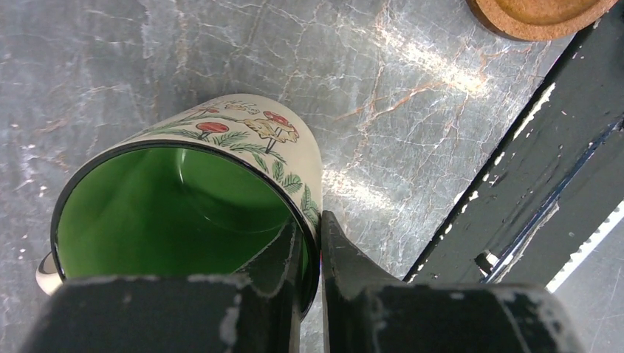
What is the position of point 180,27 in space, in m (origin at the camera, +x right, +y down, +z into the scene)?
(-0.082, -0.093, 0.200)

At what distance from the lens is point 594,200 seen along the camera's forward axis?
0.250m

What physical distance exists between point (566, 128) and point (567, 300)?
0.164 m

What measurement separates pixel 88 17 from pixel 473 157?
0.274 meters

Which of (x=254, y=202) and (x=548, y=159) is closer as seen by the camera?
(x=254, y=202)

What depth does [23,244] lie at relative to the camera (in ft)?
0.818

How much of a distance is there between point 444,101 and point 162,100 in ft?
0.633

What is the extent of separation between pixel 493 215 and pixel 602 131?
9.7cm

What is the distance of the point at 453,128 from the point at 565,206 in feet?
0.390

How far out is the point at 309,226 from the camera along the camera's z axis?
0.115 meters

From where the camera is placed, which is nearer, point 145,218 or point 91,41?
point 145,218

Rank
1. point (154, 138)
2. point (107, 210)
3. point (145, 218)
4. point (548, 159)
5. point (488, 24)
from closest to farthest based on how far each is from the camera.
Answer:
point (154, 138)
point (107, 210)
point (145, 218)
point (488, 24)
point (548, 159)

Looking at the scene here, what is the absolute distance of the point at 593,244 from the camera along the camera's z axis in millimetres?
264

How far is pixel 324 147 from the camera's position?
23.0 cm

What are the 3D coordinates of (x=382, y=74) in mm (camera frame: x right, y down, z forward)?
(47, -69, 214)

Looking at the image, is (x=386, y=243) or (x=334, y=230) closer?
(x=334, y=230)

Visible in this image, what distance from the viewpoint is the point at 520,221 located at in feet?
0.843

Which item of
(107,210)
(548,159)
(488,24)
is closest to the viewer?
(107,210)

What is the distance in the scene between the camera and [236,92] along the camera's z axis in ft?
0.706

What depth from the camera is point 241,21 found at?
0.200 metres

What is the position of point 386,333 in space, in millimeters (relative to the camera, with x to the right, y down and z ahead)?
(7, 15, 30)

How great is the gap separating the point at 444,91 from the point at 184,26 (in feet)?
0.577

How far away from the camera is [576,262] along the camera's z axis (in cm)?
27.0
